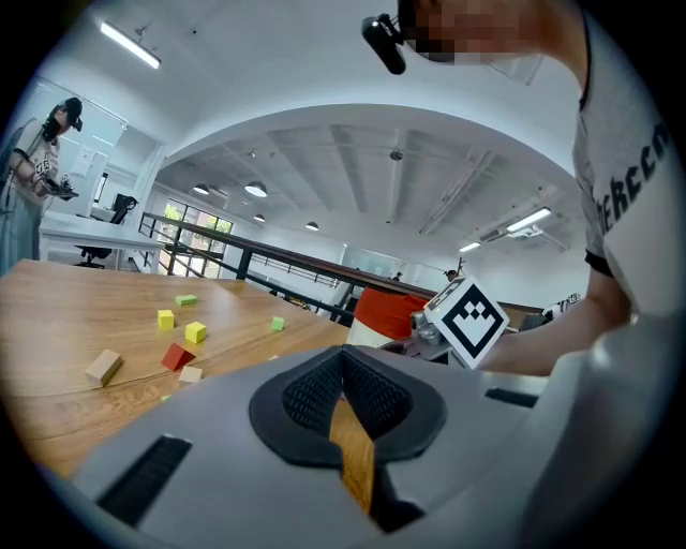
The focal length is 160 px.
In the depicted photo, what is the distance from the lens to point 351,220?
5.572 metres

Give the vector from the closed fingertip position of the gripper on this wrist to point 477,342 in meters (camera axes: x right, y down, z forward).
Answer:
(0.114, 0.014, 0.000)

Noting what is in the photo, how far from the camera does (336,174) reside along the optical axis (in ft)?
12.349

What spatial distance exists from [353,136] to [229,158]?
133.19 inches

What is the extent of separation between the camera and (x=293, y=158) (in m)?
3.425

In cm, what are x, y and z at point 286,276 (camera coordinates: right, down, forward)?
(-207.5, 35.3, 602.3)

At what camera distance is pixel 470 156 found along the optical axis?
1.978m

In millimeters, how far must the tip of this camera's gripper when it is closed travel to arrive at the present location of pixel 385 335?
184

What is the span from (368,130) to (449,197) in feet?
7.502

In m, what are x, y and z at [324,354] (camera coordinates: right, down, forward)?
(-0.010, 0.055, 0.094)

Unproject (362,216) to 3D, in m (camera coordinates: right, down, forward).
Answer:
(0.783, -1.793, 5.486)

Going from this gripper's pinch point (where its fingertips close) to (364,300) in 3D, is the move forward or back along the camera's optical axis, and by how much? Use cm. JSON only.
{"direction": "forward", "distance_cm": 20.5}

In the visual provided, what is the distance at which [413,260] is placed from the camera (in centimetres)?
513.4

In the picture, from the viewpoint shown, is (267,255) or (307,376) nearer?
(307,376)

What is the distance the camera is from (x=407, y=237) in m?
5.185

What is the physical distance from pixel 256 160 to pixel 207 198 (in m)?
2.586

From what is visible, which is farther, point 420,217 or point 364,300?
point 420,217

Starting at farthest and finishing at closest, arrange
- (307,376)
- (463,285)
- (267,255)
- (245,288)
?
(267,255) → (245,288) → (463,285) → (307,376)

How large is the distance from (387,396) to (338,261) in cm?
567.6

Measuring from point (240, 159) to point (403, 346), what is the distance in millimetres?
5088

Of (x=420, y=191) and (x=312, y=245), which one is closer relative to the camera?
(x=420, y=191)

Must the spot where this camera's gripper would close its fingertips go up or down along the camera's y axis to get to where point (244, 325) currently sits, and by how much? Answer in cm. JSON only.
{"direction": "down", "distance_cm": 10.8}

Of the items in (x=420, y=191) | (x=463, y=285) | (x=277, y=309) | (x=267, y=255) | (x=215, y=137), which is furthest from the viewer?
(x=420, y=191)

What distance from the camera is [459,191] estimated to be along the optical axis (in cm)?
273.7

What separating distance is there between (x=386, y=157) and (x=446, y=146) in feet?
3.826

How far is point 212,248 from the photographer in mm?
5421

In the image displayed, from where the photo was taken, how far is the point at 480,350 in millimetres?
107
